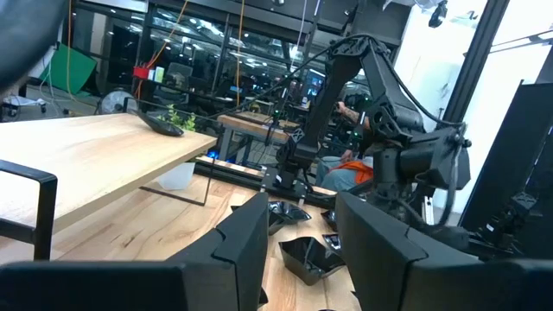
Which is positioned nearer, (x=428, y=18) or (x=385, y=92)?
(x=385, y=92)

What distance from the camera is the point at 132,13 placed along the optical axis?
422.2 centimetres

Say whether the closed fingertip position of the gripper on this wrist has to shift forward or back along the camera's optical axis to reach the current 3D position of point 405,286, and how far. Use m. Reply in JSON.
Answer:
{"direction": "back", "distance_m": 0.050}

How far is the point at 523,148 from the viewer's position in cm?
243.2

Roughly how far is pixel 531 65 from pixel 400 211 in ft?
12.78

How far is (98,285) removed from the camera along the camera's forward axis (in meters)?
0.04

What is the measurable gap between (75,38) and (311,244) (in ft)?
18.43

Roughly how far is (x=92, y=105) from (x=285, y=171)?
5198 millimetres

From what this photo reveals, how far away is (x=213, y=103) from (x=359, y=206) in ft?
14.26

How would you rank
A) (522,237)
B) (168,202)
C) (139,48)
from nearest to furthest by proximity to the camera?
(168,202) < (522,237) < (139,48)

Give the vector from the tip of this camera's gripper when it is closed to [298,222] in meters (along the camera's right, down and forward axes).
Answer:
(0.036, 0.126, 0.528)

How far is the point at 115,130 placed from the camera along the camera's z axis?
1.398 ft

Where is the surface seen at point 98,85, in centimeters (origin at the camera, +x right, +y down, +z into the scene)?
(-293.5, -120.3, 454.7)

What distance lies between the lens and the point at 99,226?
0.44 meters

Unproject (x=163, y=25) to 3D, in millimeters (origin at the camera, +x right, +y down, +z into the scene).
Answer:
(-1716, -1996, 4172)

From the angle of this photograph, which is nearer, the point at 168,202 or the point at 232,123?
the point at 168,202

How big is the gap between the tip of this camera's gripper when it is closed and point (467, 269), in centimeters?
7.0

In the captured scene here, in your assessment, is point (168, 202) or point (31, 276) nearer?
point (31, 276)

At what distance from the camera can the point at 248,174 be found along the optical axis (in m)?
0.84

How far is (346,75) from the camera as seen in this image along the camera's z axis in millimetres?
574

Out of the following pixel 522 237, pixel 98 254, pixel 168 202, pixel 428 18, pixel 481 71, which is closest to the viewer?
pixel 98 254

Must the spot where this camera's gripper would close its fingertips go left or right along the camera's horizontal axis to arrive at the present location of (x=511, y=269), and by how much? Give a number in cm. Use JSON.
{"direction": "right", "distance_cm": 2.0}

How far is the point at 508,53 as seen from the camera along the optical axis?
129.19 inches

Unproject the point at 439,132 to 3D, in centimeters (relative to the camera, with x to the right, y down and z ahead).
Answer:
(22.6, -3.6, 38.9)

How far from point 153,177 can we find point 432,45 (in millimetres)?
4660

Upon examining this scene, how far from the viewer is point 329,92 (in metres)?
0.62

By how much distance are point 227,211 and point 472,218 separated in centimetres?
309.0
